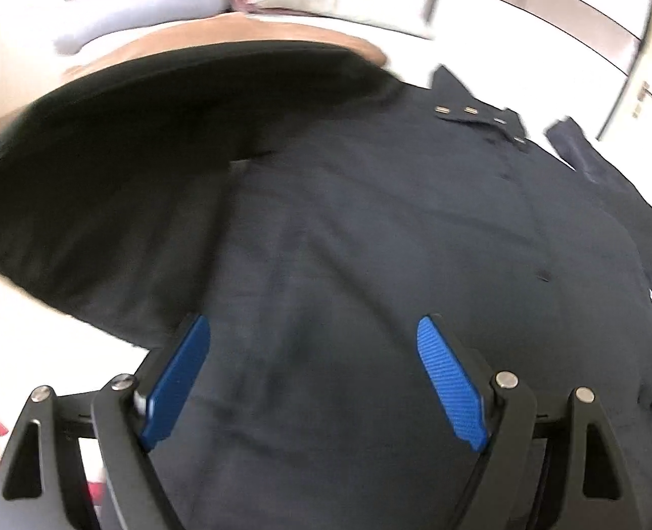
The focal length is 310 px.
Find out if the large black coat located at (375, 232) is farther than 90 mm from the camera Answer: Yes
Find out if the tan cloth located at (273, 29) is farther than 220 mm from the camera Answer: Yes
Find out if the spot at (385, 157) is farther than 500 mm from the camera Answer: No
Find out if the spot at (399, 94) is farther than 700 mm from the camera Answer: No
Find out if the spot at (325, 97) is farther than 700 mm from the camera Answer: No
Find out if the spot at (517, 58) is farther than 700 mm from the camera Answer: Yes
